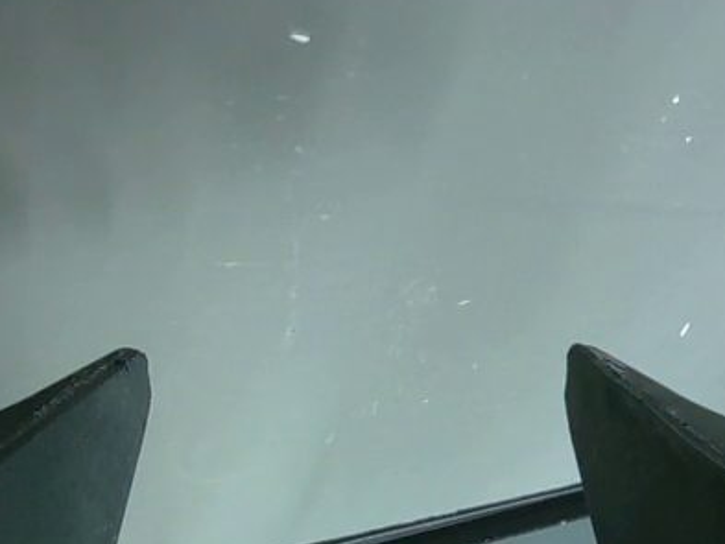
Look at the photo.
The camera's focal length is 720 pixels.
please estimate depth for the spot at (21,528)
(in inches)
3.7 inches
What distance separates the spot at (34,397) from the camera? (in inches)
4.4 inches
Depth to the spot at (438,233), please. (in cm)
22.1 centimeters
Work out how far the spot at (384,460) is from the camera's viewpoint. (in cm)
29.7 centimeters
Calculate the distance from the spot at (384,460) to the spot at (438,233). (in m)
0.118 meters
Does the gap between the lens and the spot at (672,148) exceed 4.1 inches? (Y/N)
Y
